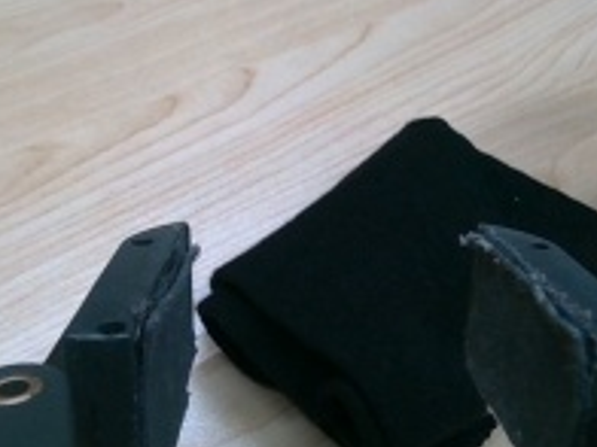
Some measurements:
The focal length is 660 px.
Is the camera more than 10 inches away from the spot at pixel (x=421, y=339)?
no
quick q: the cloth @ (x=385, y=287) under 10 inches from the cam?
yes
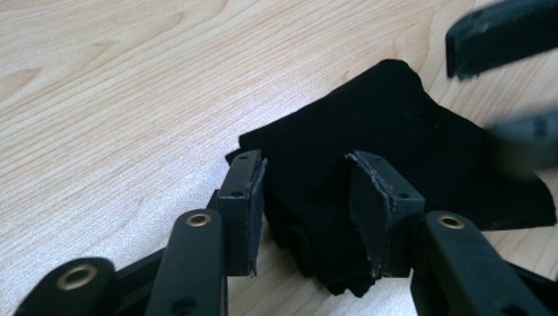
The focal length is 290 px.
Is the camera more than 6 inches away from the black cloth @ (x=396, y=146)?
no
quick q: the spot at pixel (x=537, y=215) under 9 inches from the cam?
yes
